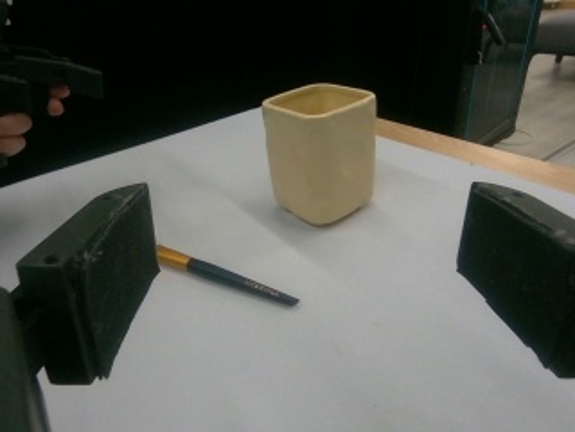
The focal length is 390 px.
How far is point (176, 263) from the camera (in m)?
0.33
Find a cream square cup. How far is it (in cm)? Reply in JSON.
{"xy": [297, 125], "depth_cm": 32.1}
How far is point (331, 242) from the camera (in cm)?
35.2
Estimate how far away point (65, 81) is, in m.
0.36
